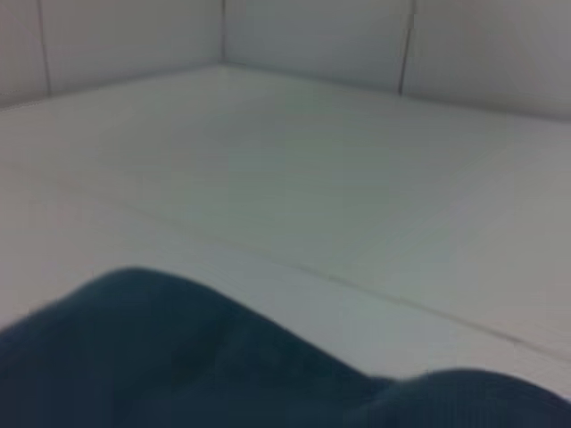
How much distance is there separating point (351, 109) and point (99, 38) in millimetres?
410

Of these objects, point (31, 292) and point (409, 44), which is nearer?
point (31, 292)

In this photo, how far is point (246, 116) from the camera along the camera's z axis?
79.1 centimetres

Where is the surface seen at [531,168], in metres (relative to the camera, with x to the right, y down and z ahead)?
(0.277, -0.055, 0.629)

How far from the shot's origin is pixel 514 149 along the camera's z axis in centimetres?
69.3

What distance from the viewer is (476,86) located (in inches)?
33.07

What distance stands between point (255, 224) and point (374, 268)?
11.6cm

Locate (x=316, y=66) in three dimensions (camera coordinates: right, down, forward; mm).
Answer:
(47, -273, 990)

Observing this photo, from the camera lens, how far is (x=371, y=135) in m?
0.724

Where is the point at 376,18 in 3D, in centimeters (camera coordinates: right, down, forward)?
(14.2, -32.6, 89.7)

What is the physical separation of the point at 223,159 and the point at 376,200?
19.1cm

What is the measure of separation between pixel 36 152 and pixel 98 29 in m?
0.322

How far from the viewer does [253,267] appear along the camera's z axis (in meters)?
0.399

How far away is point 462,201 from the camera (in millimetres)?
530

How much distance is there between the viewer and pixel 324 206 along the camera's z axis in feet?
1.662

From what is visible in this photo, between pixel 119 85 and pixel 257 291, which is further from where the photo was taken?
pixel 119 85

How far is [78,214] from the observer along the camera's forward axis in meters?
0.468

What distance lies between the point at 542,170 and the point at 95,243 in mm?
485

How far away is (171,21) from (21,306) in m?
0.735

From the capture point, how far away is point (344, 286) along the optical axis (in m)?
0.379

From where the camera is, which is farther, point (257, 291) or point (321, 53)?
point (321, 53)

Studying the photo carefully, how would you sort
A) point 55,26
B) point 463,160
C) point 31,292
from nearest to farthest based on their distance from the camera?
point 31,292 → point 463,160 → point 55,26

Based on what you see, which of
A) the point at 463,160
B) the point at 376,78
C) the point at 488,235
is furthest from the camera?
the point at 376,78
